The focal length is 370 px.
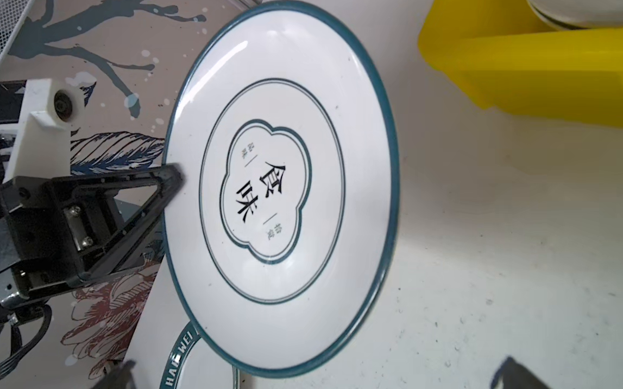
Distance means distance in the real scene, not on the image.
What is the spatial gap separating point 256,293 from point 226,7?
2.329 feet

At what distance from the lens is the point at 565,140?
23.8 cm

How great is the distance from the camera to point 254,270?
0.204 meters

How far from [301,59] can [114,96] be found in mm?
609

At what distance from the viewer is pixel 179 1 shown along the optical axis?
2.299 feet

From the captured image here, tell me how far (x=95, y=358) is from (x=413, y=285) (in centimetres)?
66.5

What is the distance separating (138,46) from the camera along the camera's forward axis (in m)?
0.670

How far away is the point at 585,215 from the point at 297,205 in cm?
17.5

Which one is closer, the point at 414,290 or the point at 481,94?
the point at 481,94

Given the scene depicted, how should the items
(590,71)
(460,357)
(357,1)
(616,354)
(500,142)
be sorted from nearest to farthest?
(590,71)
(616,354)
(460,357)
(500,142)
(357,1)

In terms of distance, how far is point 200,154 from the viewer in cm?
23.7

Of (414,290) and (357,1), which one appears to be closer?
(414,290)

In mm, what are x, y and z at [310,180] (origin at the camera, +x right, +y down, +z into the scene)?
(0, -7, 177)

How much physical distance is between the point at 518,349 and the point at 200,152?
0.227 metres

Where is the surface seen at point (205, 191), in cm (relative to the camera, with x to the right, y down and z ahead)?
(-6.7, -0.2, 23.4)

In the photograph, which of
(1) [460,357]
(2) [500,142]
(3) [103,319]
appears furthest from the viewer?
(3) [103,319]

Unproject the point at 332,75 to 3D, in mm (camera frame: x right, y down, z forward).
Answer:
(9, -50, 160)

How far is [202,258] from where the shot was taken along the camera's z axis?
0.765ft

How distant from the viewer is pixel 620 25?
6.47 inches

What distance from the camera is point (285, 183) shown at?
18.8 cm

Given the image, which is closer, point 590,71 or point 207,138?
point 590,71

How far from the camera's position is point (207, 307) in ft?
0.741
